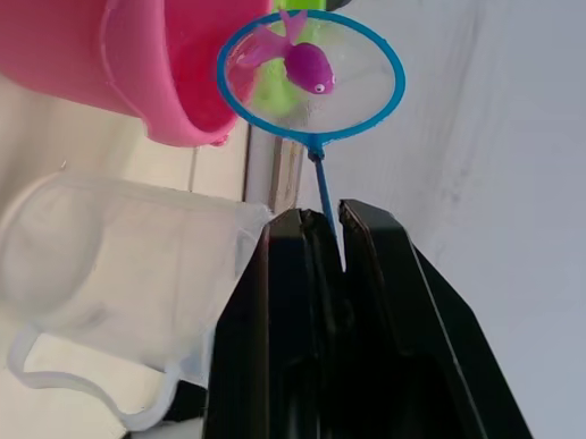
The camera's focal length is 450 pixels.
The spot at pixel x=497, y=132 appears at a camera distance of 0.582 m.
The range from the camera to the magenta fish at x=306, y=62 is 0.173 m.
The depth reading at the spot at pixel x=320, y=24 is 0.184 m.
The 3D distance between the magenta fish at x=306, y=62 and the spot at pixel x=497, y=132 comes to 0.490 m.
